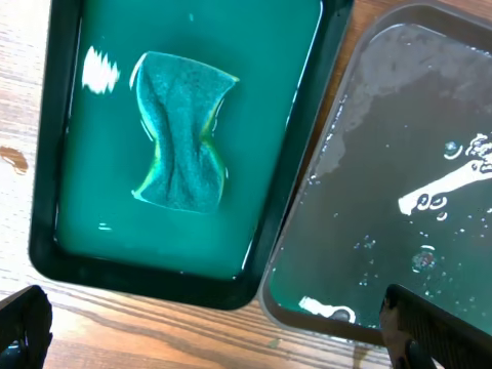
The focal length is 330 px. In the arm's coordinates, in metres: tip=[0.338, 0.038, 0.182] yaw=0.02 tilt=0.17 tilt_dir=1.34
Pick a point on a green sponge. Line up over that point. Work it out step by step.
Green sponge: at (181, 87)
Where the gripper would land: (207, 169)
Offset right in the picture ≈ -0.017 m
Offset up in the picture ≈ 0.058 m
Picture right, in the arm's axes = (cos(yaw), sin(yaw)) = (cos(0.02), sin(0.02)) = (1.000, 0.020)
Picture up, in the arm's axes = (-sin(yaw), cos(yaw)) = (-0.020, 1.000)
Move = offset right × picture right + offset up × picture up = -0.017 × (1.000, 0.020) + 0.058 × (-0.020, 1.000) = (-0.018, 0.058) m
Goal = tip + move = (0.338, 0.038) + (-0.018, 0.058) = (0.320, 0.096) m
Distance to move = √((-0.018)² + 0.058²) = 0.061 m
Lined up to begin with (within 0.02 m)? 0.061 ≥ 0.02, so no
